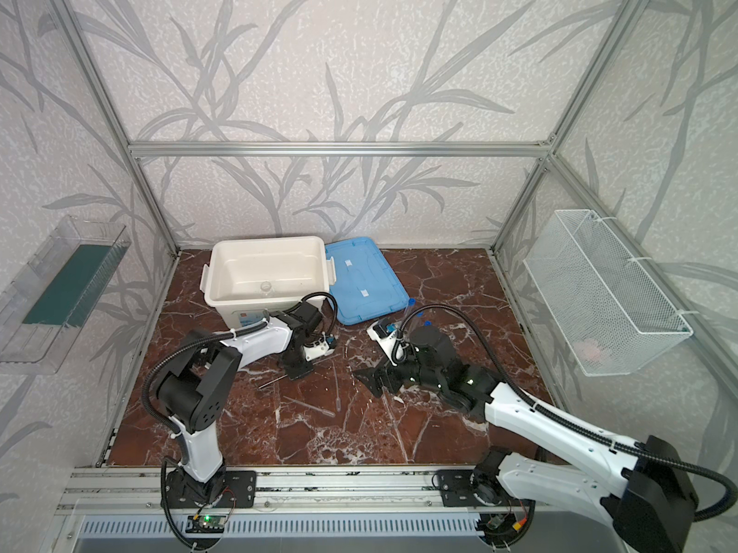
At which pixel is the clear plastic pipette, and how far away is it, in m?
(338, 404), 0.874 m
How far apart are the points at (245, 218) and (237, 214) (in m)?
0.028
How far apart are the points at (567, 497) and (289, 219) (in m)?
0.990
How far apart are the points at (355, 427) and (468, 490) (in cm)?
27.4
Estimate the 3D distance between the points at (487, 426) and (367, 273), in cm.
55.7
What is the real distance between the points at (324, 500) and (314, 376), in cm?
28.9
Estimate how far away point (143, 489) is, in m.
0.764
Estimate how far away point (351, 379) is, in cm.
92.4
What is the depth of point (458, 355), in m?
0.615
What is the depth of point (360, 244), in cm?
124.1
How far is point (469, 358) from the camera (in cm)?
96.2
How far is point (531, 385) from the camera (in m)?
0.910
